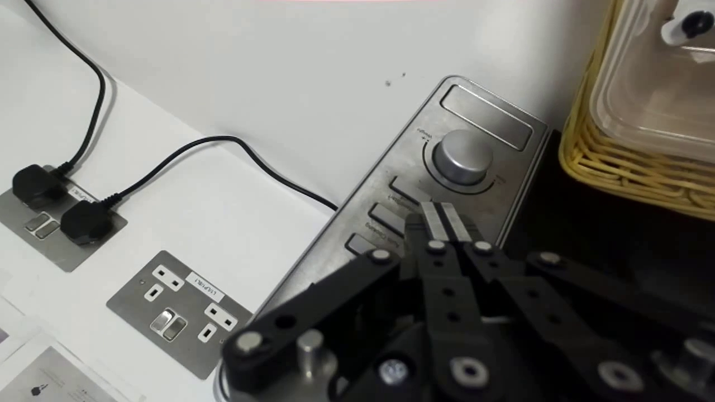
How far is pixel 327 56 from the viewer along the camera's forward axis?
345mm

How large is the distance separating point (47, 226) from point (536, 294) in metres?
0.57

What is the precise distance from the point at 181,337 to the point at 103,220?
17.5cm

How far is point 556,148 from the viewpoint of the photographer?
0.862 feet

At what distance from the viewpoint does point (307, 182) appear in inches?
19.99

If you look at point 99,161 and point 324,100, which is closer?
point 324,100

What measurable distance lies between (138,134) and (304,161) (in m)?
0.27

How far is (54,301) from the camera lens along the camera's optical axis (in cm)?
43.5

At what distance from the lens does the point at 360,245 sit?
0.18 metres

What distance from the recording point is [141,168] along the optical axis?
1.745 feet

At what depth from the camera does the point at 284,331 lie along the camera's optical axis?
0.09 metres

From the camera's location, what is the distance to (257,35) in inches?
14.74

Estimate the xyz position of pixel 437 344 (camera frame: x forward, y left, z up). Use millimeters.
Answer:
(79, -18, -30)

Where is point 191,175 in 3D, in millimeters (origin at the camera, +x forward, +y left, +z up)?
(536, 225, 36)

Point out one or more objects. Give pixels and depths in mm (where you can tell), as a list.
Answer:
- knob (463, 156): 212 mm
- black cord (223, 138)
- control panel (327, 259): 176 mm
- clear plastic tub (659, 84)
- button (385, 217): 194 mm

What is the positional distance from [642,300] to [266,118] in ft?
1.38

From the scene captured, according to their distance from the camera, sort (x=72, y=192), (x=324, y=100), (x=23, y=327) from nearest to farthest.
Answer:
(x=324, y=100) < (x=23, y=327) < (x=72, y=192)

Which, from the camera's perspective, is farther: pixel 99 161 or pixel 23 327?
pixel 99 161
